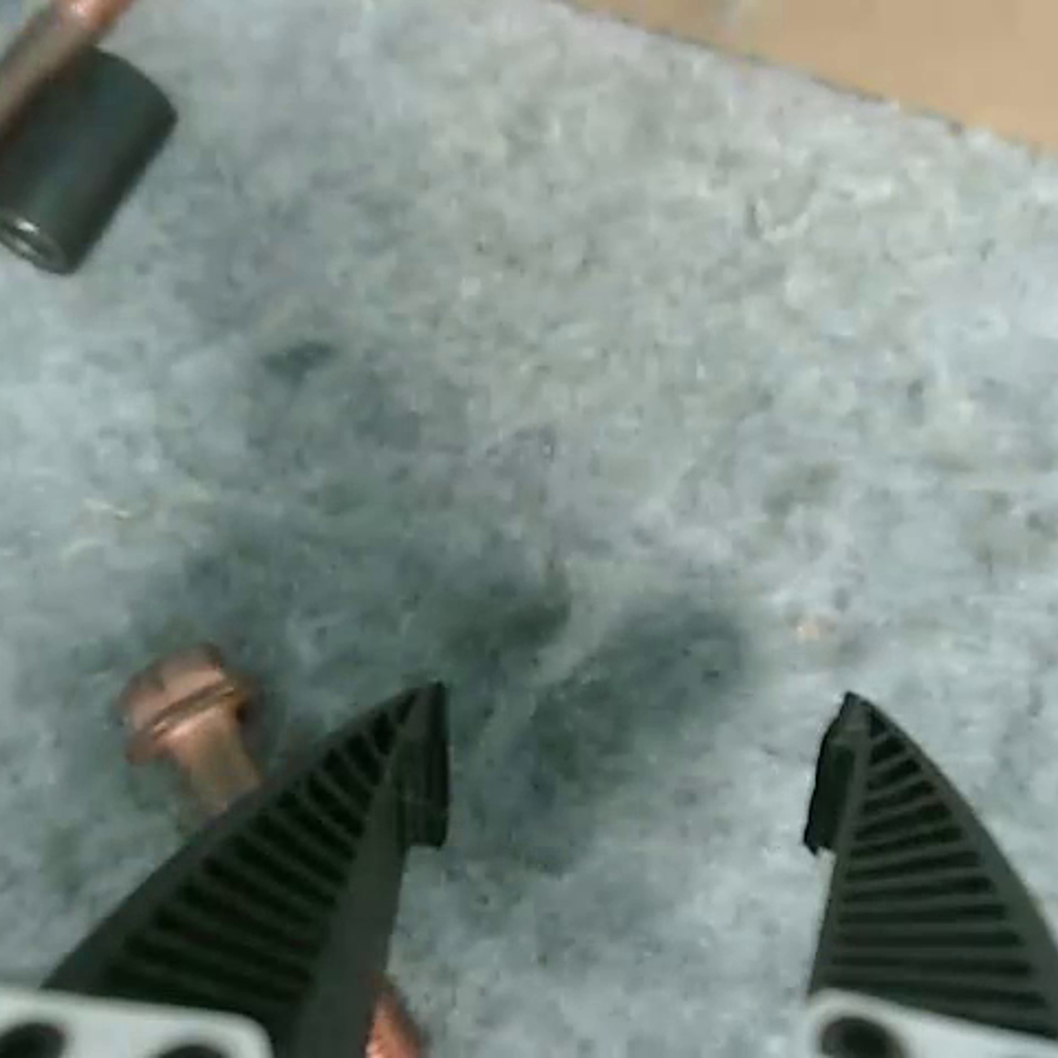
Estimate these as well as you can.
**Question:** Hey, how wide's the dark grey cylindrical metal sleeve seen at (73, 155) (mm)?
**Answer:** I'd estimate 22 mm.

